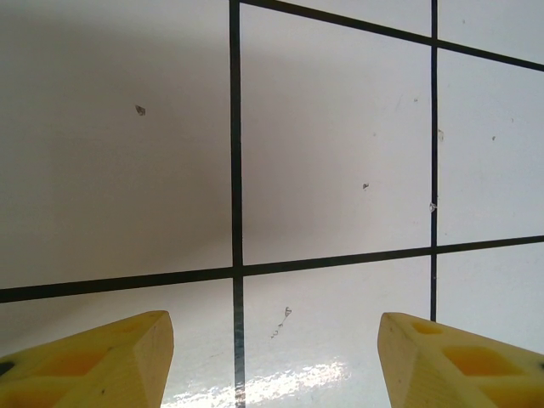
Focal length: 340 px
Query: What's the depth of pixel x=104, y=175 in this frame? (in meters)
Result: 0.105 m
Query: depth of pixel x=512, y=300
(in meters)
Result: 0.188 m
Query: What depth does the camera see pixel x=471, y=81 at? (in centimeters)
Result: 17.0 cm
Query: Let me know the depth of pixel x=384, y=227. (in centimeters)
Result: 15.0 cm
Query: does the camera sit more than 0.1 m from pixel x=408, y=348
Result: no
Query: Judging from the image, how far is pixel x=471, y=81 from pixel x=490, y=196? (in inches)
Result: 2.4 in
